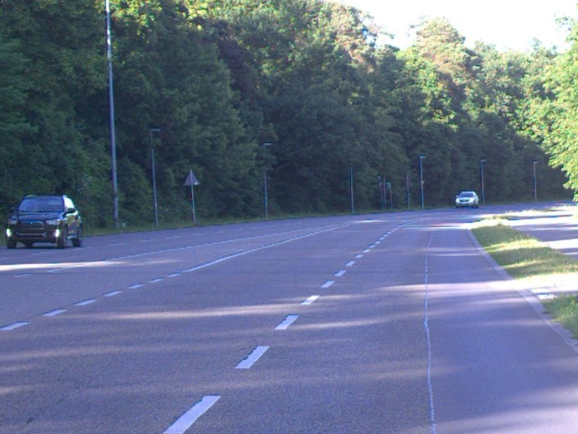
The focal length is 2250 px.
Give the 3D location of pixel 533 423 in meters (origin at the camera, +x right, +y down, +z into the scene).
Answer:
(1.71, 1.44, 15.71)

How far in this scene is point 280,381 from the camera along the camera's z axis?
19.4 meters

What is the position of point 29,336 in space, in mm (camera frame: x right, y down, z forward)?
(-2909, 1335, 25436)

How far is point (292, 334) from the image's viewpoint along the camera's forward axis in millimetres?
25661

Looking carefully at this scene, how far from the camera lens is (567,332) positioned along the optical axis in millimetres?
26529

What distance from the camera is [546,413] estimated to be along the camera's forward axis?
16.6 metres

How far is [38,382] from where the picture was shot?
19273 mm

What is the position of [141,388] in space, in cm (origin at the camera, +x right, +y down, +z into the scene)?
(-122, 141, 1872)

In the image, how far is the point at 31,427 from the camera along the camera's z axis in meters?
15.5

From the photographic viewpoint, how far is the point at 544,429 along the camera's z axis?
15.3 meters

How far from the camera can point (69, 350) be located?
23.0 m

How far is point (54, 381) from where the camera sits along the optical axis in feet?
63.3
